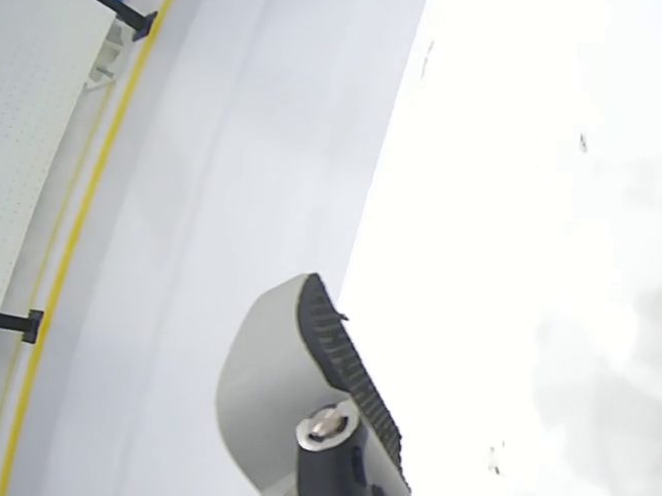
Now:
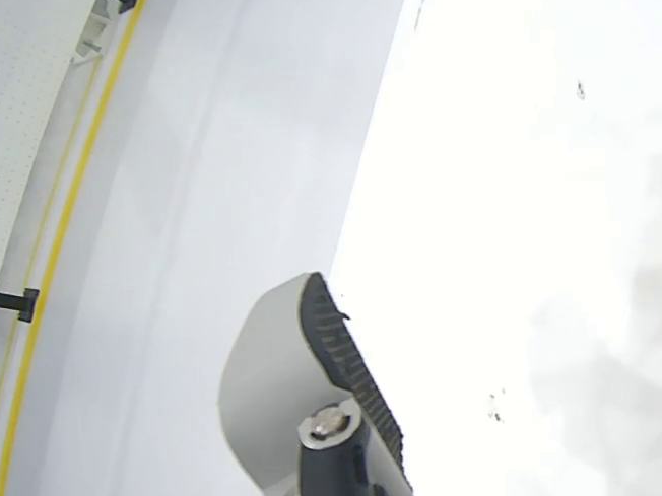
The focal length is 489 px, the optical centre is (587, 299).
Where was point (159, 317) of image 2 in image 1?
[162, 342]
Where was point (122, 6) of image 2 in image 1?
[135, 34]
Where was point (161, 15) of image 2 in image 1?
[174, 43]
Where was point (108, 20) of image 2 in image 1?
[121, 47]
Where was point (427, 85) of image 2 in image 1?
[432, 133]
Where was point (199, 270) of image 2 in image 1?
[203, 295]
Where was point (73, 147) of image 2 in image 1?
[83, 171]
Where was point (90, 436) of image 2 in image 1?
[89, 460]
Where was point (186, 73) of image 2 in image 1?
[197, 101]
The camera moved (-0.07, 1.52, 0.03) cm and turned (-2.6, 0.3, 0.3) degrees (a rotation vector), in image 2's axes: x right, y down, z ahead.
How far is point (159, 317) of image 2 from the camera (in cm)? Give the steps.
Same point in image 1: (162, 342)
Lens distortion: too large to triangulate
Estimated depth ≈ 145.8 cm
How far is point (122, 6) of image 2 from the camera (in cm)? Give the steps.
Same point in image 1: (135, 34)
Lens distortion: too large to triangulate
Estimated depth ≈ 199.5 cm
